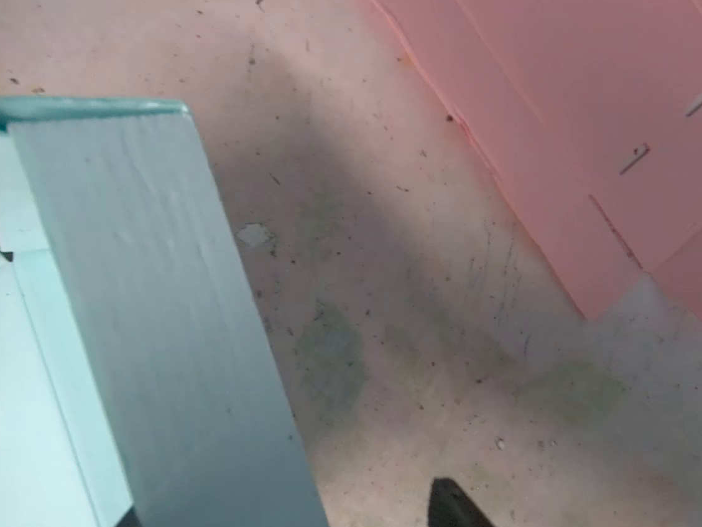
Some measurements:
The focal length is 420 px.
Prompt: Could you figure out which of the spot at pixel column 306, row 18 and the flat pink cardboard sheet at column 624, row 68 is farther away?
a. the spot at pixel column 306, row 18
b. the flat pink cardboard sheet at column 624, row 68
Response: b.

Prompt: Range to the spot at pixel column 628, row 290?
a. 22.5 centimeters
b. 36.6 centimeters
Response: a.

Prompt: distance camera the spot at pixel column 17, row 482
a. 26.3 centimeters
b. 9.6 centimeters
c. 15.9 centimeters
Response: c.

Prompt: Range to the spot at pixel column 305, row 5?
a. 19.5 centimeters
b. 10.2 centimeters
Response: a.

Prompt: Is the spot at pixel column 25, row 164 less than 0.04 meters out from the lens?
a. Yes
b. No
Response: b.

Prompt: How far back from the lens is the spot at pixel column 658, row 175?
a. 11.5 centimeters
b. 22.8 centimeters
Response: b.

